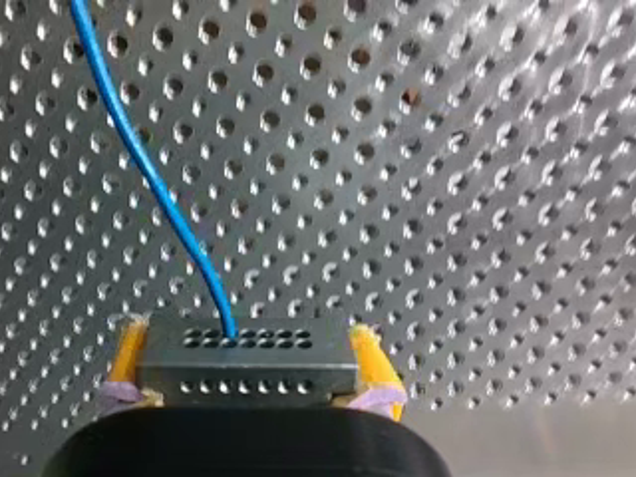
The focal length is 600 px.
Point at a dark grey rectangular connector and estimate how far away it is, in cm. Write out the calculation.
Pixel: (287, 364)
Opposite edges: (142, 359), (354, 364)
Span in the image = sqrt((354 - 142)^2 + (364 - 359)^2) = 212 px
Real span: about 4.0 cm
Distance = focal length * real span / span in the image = 600 * 4.0 / 212 = 11.3 cm
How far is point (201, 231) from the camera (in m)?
0.297
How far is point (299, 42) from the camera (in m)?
0.250
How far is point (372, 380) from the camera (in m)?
0.116
